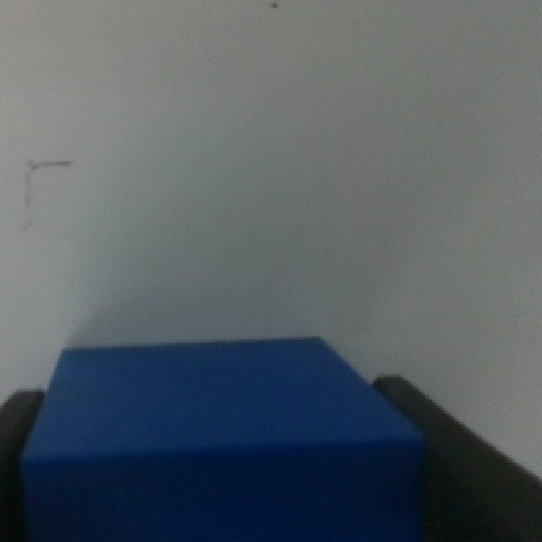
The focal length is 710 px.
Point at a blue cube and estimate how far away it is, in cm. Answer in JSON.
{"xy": [218, 441], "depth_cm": 9.9}
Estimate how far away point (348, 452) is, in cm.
9.9
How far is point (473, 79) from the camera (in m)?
0.152
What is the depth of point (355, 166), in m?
0.151
